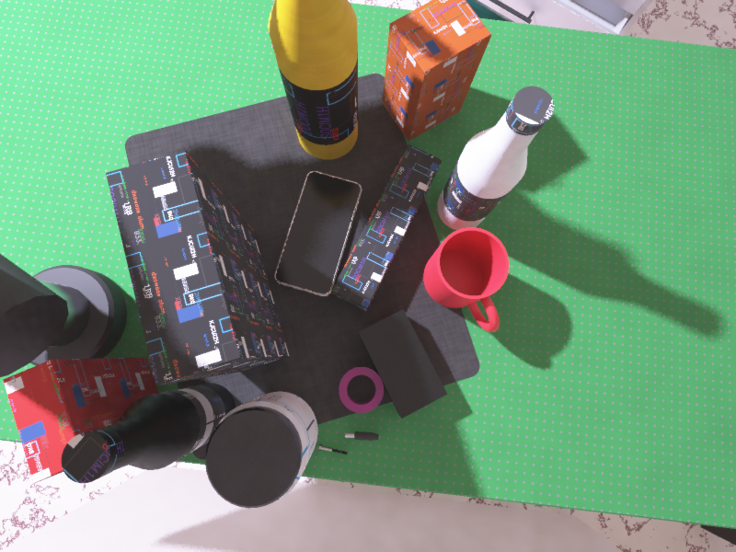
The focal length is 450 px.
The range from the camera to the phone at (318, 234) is 21.0 inches.
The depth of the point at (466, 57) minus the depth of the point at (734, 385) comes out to -3.0 inches.
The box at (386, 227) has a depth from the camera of 19.9 inches.
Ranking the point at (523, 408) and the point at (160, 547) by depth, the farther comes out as the point at (160, 547).
